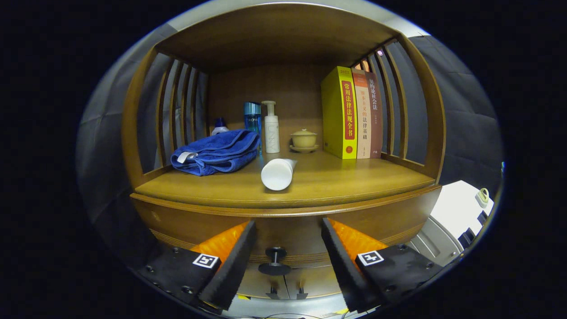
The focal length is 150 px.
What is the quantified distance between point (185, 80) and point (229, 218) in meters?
0.500

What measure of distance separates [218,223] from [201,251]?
0.065 meters

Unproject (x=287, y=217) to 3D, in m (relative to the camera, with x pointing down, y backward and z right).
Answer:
(0.067, -0.134, 0.003)

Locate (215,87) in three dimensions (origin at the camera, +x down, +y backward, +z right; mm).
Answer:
(-348, -492, -289)

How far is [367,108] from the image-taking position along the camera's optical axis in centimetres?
31.9

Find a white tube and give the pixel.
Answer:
(278, 173)

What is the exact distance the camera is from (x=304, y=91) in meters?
0.487

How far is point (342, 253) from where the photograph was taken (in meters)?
0.075

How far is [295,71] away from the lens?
468 mm

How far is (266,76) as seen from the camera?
48.0 cm

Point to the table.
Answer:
[348, 182]

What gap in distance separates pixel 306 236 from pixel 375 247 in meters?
0.083

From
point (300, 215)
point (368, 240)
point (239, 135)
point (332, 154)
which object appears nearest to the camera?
point (368, 240)

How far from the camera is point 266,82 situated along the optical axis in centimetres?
48.6

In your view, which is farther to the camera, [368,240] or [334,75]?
[334,75]

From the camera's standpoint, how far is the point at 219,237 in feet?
0.335

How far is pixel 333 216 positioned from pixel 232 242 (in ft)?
0.339

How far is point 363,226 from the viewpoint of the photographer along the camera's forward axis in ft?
0.449

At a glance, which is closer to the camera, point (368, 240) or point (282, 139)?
point (368, 240)
